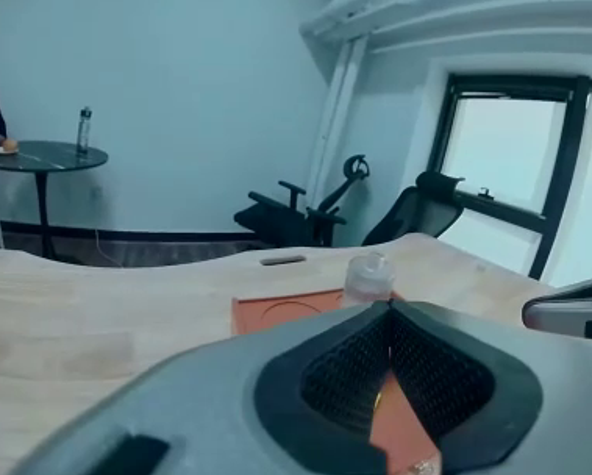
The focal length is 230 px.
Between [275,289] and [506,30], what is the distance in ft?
5.332

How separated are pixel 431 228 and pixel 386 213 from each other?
1.645ft

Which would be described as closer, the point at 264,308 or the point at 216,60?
the point at 264,308

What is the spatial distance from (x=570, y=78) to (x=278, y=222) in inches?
77.15

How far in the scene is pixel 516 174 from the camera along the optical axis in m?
0.940

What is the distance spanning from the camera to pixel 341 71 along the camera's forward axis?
1.585m

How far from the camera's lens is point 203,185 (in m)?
1.942

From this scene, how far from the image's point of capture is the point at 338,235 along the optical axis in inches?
78.48

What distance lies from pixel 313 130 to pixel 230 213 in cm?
104.4

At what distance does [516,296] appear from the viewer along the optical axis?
48.6 cm

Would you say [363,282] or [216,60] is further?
[216,60]

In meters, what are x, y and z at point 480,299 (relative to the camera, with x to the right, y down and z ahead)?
(0.446, 0.184, 0.484)

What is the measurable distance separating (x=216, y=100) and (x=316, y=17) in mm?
1011

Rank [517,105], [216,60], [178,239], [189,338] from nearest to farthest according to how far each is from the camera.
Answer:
[189,338]
[517,105]
[216,60]
[178,239]

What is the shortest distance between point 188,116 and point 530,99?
2336 millimetres

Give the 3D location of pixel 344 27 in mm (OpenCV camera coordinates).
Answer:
(251, -1587, 1349)

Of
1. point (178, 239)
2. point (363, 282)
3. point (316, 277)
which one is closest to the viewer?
point (363, 282)

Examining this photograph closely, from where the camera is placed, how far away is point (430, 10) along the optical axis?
79.3 cm

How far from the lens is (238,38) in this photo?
1.495 m

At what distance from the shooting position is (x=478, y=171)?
1.154m

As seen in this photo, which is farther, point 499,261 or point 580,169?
point 499,261

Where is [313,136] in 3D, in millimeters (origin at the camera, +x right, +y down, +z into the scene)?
(124, -930, 2095)

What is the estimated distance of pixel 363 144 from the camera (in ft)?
5.550
